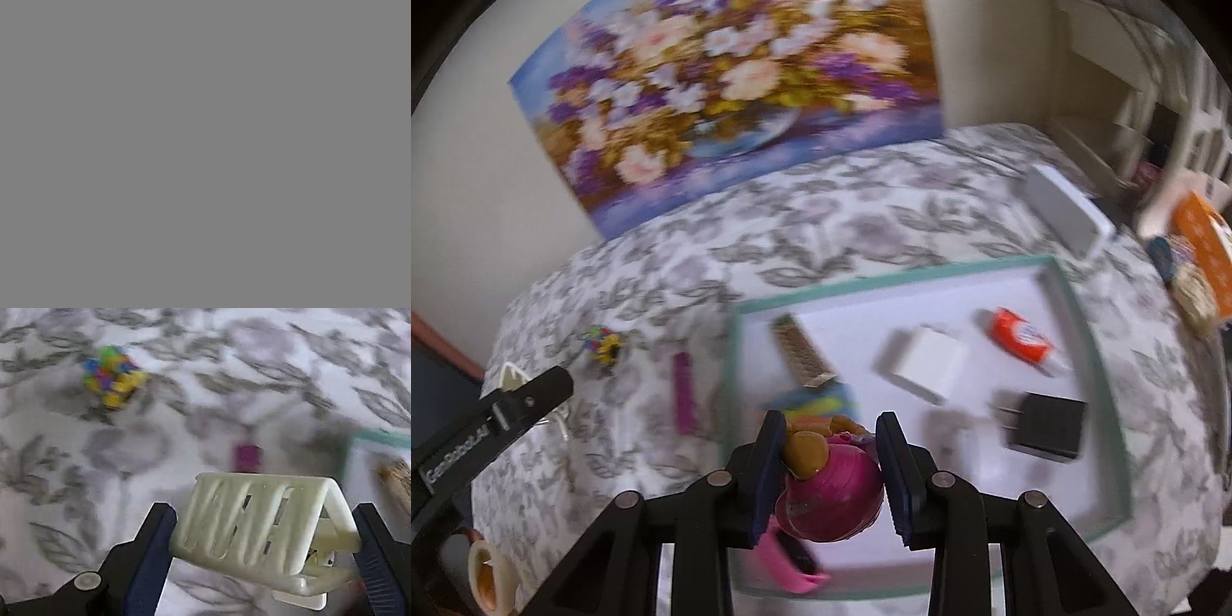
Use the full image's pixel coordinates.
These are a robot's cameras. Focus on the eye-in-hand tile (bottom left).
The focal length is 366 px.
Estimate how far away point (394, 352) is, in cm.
34.1
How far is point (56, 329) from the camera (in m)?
0.31
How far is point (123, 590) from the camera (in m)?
0.07
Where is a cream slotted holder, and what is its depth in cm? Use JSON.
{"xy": [256, 529], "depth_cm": 9.3}
